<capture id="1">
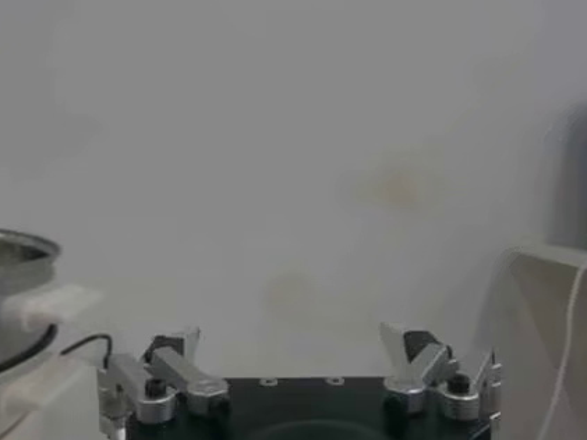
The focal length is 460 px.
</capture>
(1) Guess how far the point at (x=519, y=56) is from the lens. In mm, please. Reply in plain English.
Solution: The camera is 703mm from the point at (x=519, y=56).
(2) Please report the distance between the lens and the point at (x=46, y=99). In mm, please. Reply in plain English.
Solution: 666mm.
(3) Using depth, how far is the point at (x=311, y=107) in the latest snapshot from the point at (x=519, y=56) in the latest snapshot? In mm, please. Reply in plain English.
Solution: Approximately 320mm.
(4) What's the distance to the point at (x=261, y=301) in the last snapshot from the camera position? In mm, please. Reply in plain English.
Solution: That's 696mm.
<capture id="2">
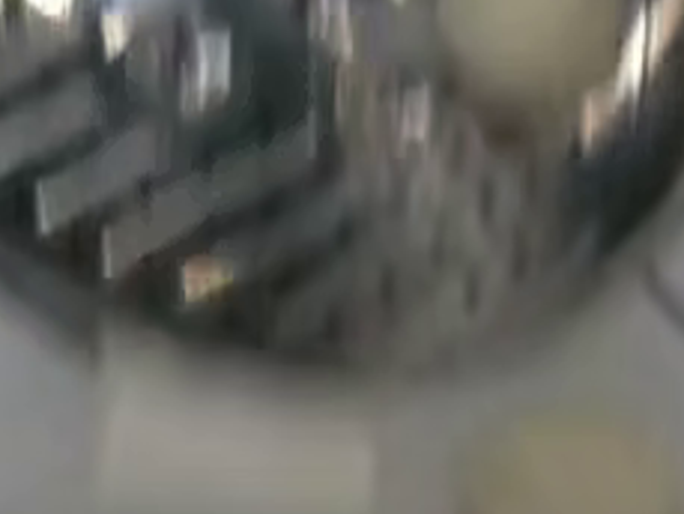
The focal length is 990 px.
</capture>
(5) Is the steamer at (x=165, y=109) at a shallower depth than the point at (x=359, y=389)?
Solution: No
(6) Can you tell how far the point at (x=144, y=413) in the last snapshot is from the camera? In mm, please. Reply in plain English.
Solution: It's 287mm away.
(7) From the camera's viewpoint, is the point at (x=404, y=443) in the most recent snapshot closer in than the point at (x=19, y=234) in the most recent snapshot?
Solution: No
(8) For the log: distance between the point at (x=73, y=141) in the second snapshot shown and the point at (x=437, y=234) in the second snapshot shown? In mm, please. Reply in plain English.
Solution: That's roughly 131mm.
